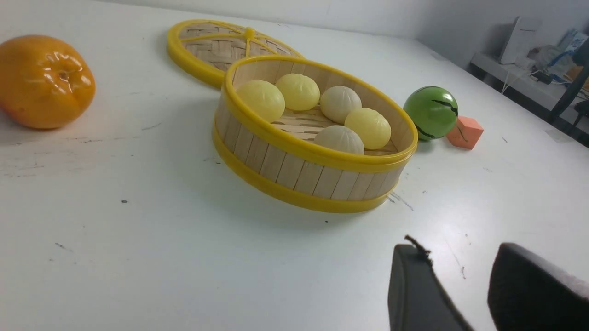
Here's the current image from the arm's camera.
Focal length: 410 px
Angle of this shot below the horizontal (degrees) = 32
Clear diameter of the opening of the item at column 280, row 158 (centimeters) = 21
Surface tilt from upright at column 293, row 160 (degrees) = 3
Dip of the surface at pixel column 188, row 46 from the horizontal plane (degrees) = 11
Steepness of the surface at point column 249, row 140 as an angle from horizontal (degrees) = 88
